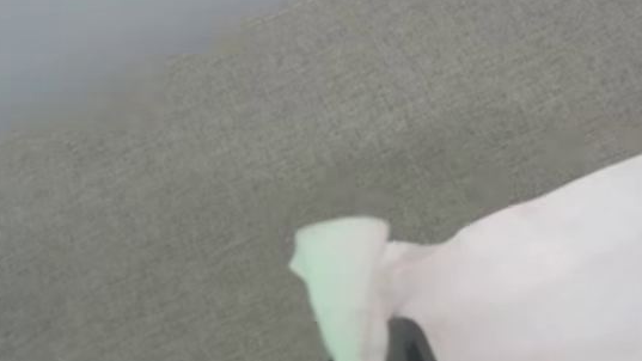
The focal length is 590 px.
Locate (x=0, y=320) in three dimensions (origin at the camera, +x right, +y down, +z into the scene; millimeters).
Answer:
(-123, 55, 237)

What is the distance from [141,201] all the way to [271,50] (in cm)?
8.1

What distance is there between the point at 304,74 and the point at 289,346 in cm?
11.0

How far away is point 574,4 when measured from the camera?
9.52 inches

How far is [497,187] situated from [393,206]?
0.130 feet

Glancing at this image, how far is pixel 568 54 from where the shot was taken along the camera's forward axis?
233mm

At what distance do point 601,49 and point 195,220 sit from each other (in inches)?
6.91

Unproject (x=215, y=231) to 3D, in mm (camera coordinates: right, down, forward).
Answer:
(-40, 20, 231)

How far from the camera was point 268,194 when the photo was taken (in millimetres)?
233

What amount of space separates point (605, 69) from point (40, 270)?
9.31 inches

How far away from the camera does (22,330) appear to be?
23.4cm

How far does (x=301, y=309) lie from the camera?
0.705 feet

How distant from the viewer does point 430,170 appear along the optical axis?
224mm

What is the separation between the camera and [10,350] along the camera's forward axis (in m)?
0.23

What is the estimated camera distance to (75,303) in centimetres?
23.3

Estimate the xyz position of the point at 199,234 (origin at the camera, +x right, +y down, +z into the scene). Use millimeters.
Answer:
(-46, 22, 232)

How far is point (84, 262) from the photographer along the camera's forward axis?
0.780ft
